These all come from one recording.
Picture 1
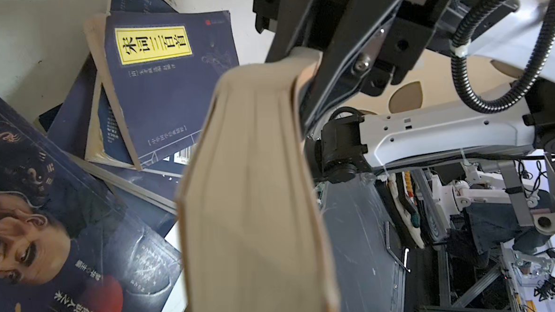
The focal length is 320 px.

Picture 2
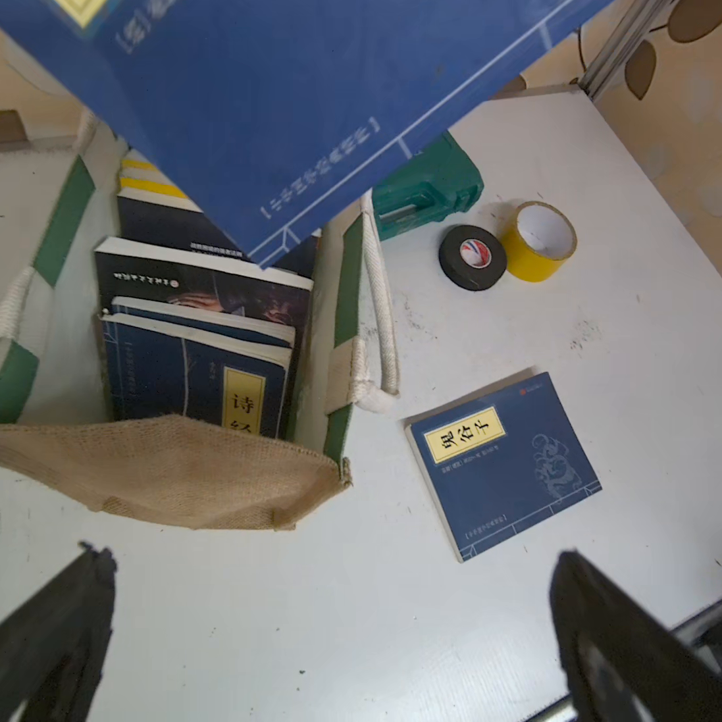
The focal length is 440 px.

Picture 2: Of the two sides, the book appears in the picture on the right.
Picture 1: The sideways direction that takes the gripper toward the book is left.
